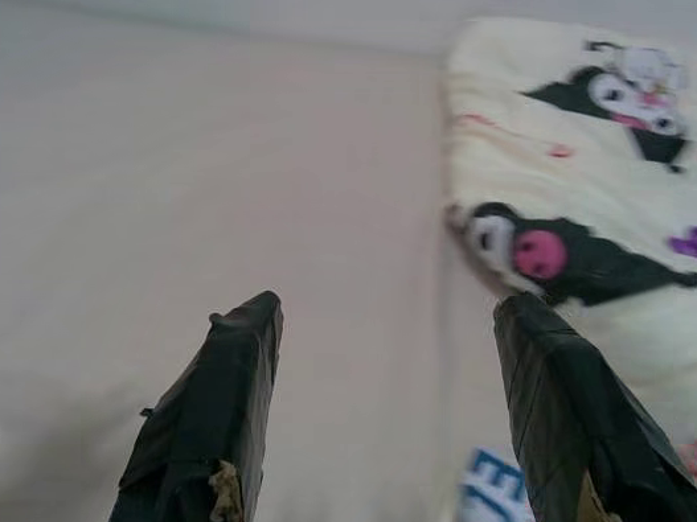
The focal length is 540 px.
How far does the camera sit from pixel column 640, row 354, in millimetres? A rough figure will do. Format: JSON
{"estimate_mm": 395}
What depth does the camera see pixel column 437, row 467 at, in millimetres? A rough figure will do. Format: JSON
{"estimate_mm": 396}
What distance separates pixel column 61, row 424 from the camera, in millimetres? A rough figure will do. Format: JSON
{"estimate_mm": 401}
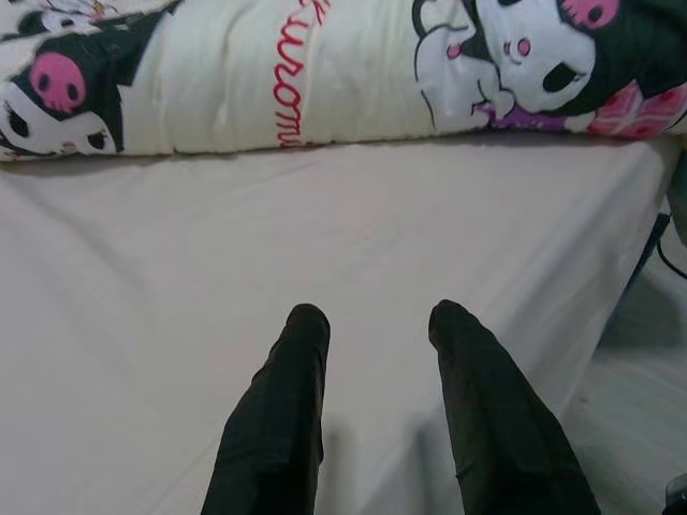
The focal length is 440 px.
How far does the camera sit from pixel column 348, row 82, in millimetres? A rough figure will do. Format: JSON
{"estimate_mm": 341}
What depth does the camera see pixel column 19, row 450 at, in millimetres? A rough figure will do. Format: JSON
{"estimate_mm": 216}
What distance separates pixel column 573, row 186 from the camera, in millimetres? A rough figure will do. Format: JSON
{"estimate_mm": 307}
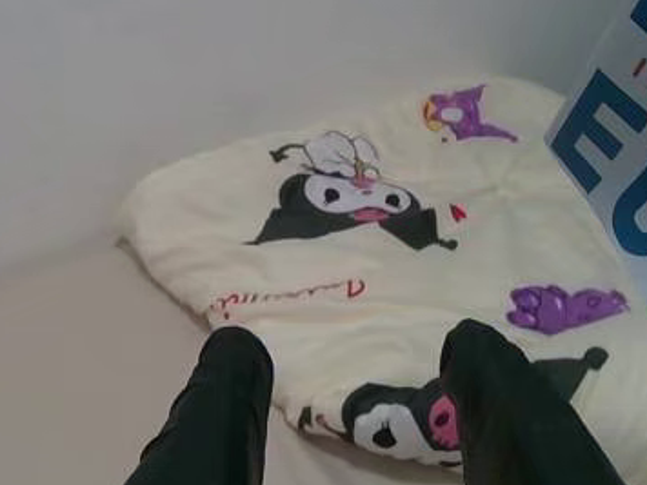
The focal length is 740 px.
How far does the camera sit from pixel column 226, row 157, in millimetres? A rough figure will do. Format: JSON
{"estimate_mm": 841}
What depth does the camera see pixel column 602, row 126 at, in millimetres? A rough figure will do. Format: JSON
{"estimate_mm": 279}
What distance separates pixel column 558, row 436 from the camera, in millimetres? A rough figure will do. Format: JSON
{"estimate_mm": 77}
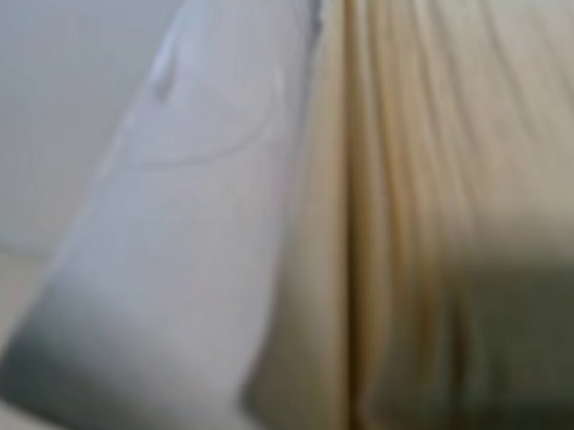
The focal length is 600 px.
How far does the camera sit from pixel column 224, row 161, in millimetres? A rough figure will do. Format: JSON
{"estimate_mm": 108}
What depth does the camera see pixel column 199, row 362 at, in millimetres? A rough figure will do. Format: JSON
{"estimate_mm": 73}
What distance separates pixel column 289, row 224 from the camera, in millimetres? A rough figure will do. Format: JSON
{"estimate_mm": 97}
